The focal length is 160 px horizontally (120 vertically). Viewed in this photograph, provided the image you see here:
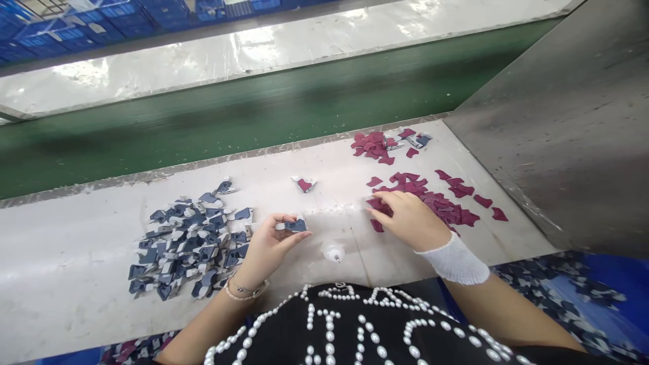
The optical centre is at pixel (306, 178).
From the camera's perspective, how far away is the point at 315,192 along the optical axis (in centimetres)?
36.1

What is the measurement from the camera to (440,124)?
0.41 m

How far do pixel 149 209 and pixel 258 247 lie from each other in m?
0.34

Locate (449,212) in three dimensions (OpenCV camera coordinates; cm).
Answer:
(28.8, 9.2, 32.0)

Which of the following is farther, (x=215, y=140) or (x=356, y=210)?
(x=215, y=140)

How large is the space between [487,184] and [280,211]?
0.46 metres

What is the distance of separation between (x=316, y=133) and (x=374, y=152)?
166 millimetres

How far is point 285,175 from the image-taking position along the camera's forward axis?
0.38 m

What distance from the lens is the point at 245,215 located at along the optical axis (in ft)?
1.11

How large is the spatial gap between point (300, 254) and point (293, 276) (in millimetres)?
52

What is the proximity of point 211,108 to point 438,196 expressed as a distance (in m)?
0.70

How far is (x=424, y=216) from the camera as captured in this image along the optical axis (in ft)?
0.74

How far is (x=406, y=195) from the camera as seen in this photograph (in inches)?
10.66

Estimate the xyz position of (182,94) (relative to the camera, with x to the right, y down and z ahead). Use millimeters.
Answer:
(-437, -392, 555)

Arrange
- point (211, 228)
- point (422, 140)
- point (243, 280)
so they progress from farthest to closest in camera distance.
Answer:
point (422, 140) > point (211, 228) > point (243, 280)

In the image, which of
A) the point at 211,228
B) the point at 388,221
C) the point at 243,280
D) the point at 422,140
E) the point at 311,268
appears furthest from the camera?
the point at 422,140

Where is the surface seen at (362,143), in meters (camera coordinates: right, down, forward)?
(0.137, -0.116, 0.394)

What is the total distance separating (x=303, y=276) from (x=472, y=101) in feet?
1.89

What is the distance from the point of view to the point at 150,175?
1.380 feet

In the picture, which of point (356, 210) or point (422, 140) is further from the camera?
point (422, 140)

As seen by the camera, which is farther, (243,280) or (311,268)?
(311,268)

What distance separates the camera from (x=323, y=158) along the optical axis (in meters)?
0.39

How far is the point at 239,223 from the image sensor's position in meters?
0.34
